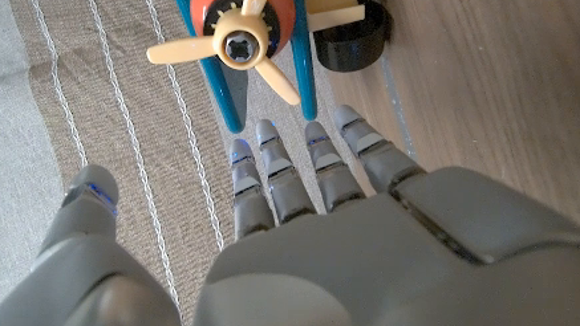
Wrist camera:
The scene depth at pixel <136, 40> is 51.8 centimetres.
The scene depth at pixel <487, 98> is 16.5 centimetres.
The scene depth at pixel <178, 134> is 52.4 centimetres.
The scene depth at pixel <157, 210> is 52.6 centimetres.
The scene depth at pixel <491, 53> is 15.2 centimetres.
The scene depth at pixel <404, 16> is 22.0 centimetres.
The direct distance between pixel <388, 23> and pixel <178, 134> works out to 40.4 centimetres.
